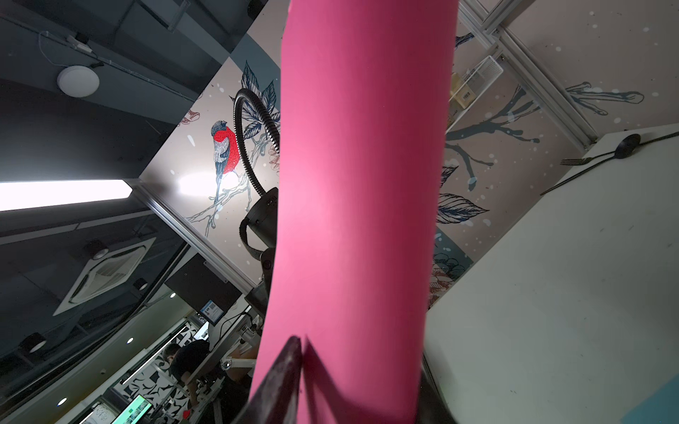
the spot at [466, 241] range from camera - 0.77 m
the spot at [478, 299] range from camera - 0.59 m
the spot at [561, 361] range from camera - 0.37 m
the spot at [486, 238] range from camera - 0.76 m
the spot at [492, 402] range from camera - 0.41 m
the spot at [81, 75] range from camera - 1.65 m
